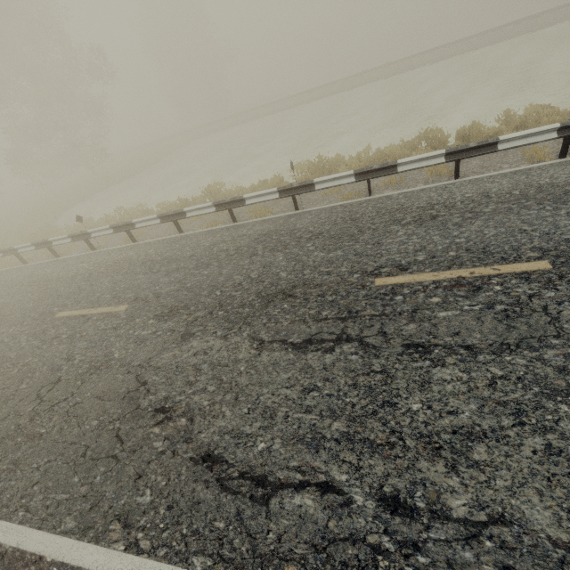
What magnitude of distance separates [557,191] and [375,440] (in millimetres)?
5552

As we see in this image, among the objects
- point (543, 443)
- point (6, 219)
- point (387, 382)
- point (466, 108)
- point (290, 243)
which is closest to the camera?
point (543, 443)

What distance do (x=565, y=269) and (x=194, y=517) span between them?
5.18 m

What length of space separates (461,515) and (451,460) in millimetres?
390

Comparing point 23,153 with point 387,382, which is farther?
point 23,153

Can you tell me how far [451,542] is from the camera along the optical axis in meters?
2.13

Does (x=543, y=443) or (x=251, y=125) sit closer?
(x=543, y=443)

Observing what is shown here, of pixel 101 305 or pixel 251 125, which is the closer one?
pixel 101 305

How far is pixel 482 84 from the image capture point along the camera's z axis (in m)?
17.0

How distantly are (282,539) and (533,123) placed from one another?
1104 centimetres

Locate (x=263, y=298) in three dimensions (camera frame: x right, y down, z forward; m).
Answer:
(-0.38, 0.24, 5.02)

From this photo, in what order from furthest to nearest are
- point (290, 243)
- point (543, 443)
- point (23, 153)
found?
point (23, 153), point (290, 243), point (543, 443)

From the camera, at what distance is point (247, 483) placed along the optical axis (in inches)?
112

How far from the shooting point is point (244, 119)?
34.8 meters

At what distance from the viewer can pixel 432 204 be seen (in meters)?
6.00

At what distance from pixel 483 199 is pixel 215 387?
5.93 metres

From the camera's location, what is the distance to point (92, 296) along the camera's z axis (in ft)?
23.5

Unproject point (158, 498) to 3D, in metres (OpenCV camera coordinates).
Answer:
(-1.32, 2.24, 2.99)

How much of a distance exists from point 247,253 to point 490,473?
5.47 m

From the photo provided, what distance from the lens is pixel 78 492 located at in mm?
3309

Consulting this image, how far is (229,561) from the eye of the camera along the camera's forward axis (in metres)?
2.44

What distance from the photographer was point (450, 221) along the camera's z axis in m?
5.27
